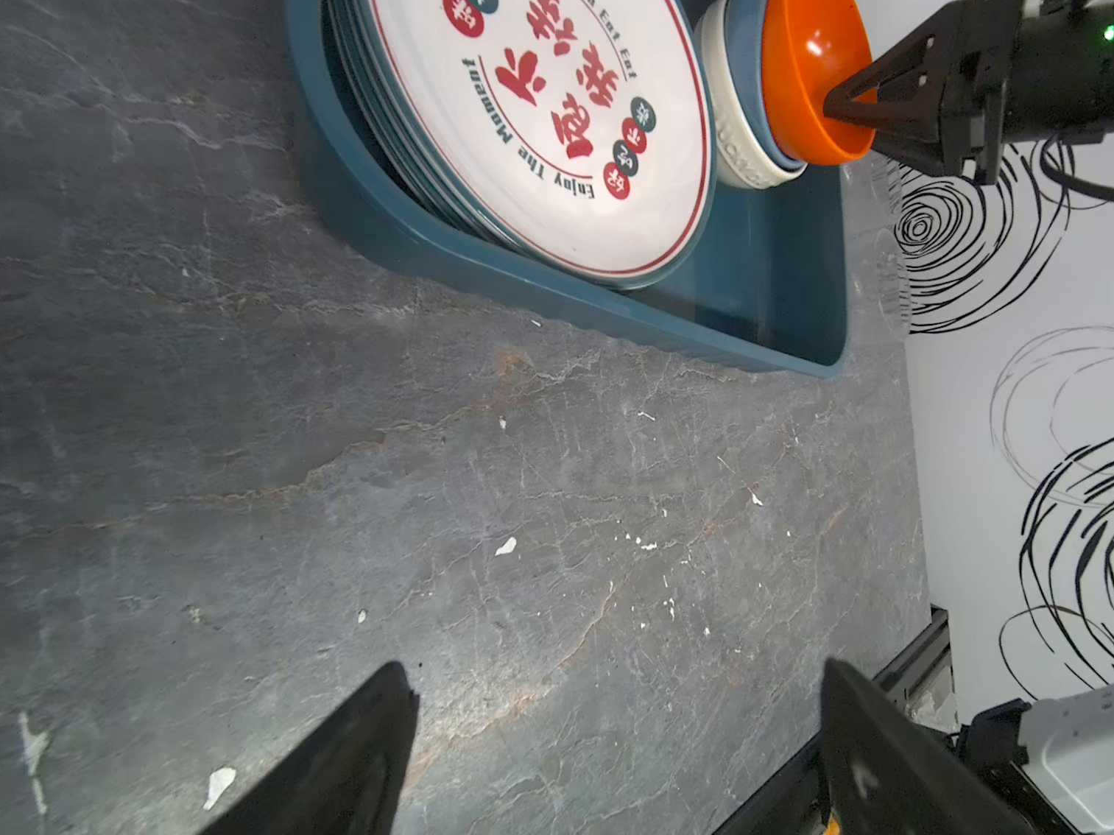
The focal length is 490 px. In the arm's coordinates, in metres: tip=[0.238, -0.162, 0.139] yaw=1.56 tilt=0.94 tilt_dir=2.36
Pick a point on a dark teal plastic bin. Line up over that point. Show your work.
Dark teal plastic bin: pixel (749, 308)
Going straight down, the gripper lands at: (369, 586)
Offset right in the image: about 0.268 m
Offset up in the image: about 0.162 m
Image right, in the arm's axes = (cos(yaw), sin(yaw)) = (cos(1.56), sin(1.56)) = (0.011, 1.000)
Image up, in the arm's axes = (-sin(yaw), cos(yaw)) = (-1.000, 0.011)
Move = offset right * image right + offset up * image up = 0.268 * (0.011, 1.000) + 0.162 * (-1.000, 0.011) = (-0.159, 0.270) m
New position = tip + move = (0.238, -0.162) + (-0.159, 0.270) = (0.079, 0.108) m
Length of the move = sqrt((-0.159)^2 + 0.270^2) = 0.313 m
Lined up already (within 0.02 m)? 0.313 >= 0.02, so no
